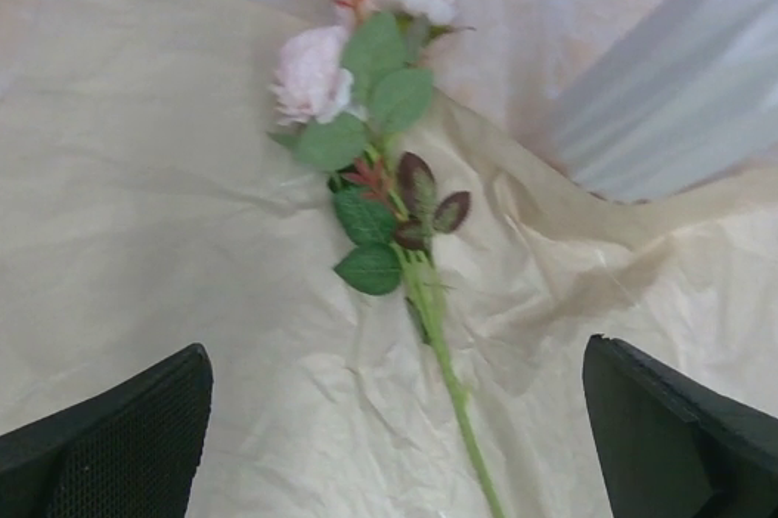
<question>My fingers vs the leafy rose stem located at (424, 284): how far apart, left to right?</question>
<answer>1.1 cm right</answer>
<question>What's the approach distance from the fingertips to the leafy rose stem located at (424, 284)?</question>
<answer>Around 16.0 cm</answer>
